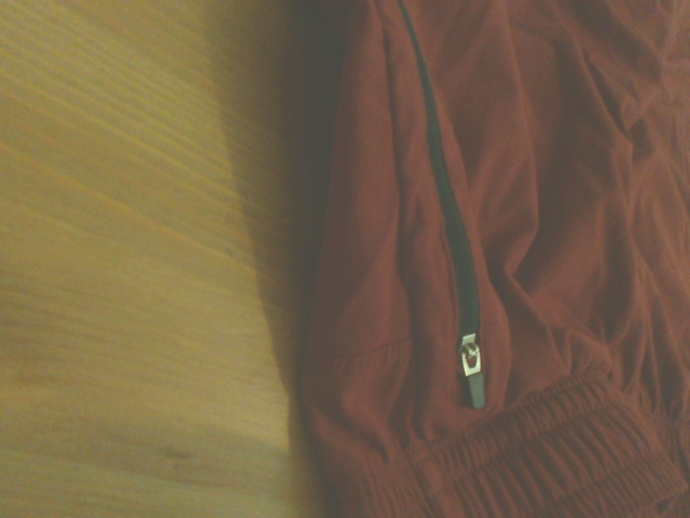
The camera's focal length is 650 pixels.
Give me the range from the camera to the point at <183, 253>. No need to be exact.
~16 cm

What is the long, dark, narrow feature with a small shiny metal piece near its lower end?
It is a zip fastener.

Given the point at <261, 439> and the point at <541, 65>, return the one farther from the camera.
the point at <541, 65>

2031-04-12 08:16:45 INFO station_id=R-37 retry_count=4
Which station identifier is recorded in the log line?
The recorded station identifier is R-37.

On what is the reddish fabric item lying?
The reddish fabric item is lying on a light-coloured wooden surface.

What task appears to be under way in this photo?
The task appears to involve handling or perhaps folding an item of clothing, although no action is clearly visible.

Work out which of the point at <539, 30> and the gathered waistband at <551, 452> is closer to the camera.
the gathered waistband at <551, 452>

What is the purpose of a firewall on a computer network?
A firewall monitors network traffic and blocks connections that its rules do not permit.

